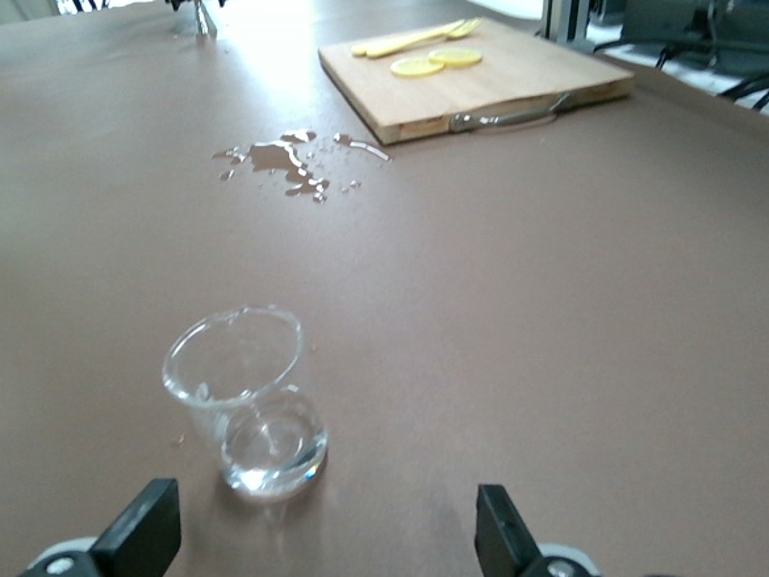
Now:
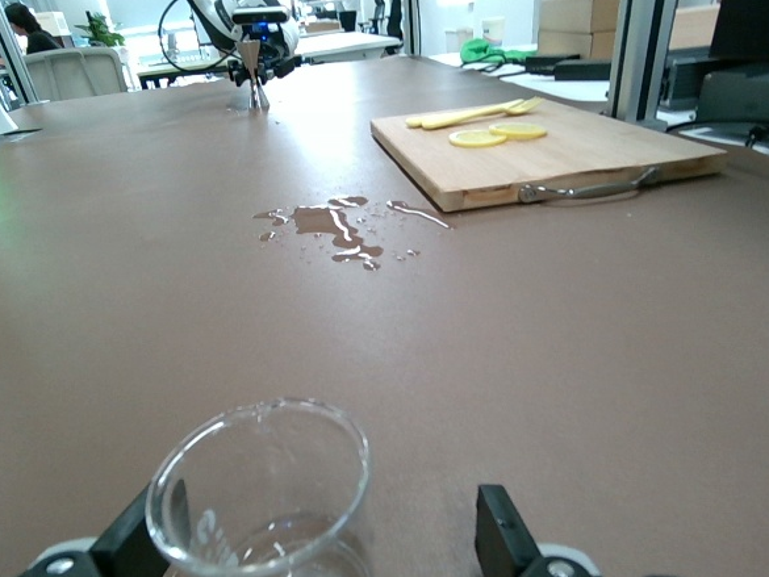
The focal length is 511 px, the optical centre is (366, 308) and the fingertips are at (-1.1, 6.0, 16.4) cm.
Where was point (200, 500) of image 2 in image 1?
[195, 382]
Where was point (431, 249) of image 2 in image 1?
[371, 180]
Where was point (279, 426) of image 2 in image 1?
[246, 326]
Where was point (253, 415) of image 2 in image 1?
[225, 320]
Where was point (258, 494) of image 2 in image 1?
[237, 381]
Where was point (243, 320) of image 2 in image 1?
[212, 252]
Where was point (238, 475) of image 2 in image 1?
[220, 367]
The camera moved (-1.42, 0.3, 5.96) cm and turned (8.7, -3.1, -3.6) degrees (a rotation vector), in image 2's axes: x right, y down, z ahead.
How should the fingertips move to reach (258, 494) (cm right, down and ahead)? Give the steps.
Match in image 1: (237, 381)
Lens distortion: small
With the camera's turn undone = (237, 381) rotated by (-8.7, 3.1, 3.6) degrees = (256, 453)
Shift in y = 453 - 494 = -41 px
Pixels from centre = 453 - 308 = 145 px
Depth = (focal length * move down - pixels from centre * move ahead) / shift = (511 * 0.3 - 145 * 5.96) / (-41) = (153.3 - 864.2) / (-41) = -710.9 / (-41) = 17.3 cm
Right of the camera = (x - centre x) * depth / focal length = (258 - 366) * 17.3 / 511 = -3.7 cm
Down from the camera = (y - centre y) * depth / focal length = (494 - 308) * 17.3 / 511 = 6.3 cm
From the fingertips = (right, down, depth) - fingertips = (-3.7, 6.3, 17.3) - (-1.1, 6.0, 16.4) = (-2.6, 0.3, 0.9) cm
Between the fingers? maybe
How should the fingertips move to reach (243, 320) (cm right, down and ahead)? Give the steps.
Match in image 1: (212, 252)
Lens distortion: small
With the camera's turn undone = (212, 252) rotated by (-8.7, 3.1, 3.6) degrees = (244, 322)
Shift in y = 322 - 320 = 2 px, too small to triangulate
Depth by eye ≈ 28.7 cm
Right of the camera = (x - centre x) * depth / focal length = (243 - 366) * 28.7 / 511 = -6.9 cm
Down from the camera = (y - centre y) * depth / focal length = (320 - 308) * 28.7 / 511 = 0.7 cm
From the fingertips = (right, down, depth) - fingertips = (-6.9, 0.7, 28.7) - (-1.1, 6.0, 16.4) = (-5.8, -5.3, 12.3) cm
Between the fingers? no
